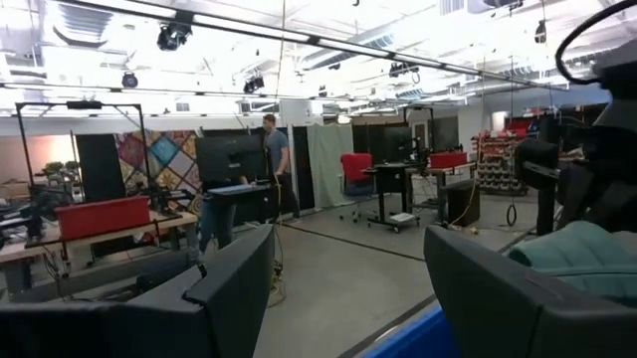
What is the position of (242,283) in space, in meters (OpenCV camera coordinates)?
(-0.018, 0.025, 0.075)

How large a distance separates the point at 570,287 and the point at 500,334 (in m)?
0.017

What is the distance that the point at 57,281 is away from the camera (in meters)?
2.186

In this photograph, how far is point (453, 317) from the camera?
87 mm

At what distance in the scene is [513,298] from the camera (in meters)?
0.064

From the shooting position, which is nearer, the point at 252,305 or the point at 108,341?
the point at 108,341

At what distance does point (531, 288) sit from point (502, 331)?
0.039ft

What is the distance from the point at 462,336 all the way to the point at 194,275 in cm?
6.8

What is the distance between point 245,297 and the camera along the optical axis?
0.251 ft

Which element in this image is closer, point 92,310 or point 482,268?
point 92,310

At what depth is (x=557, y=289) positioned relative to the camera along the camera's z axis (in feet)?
0.208

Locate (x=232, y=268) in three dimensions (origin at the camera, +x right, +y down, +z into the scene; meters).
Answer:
(-0.020, 0.020, 0.072)

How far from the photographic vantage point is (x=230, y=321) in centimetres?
6.8

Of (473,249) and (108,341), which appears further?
(473,249)

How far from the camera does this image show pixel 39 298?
2.153 metres

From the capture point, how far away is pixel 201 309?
0.057m
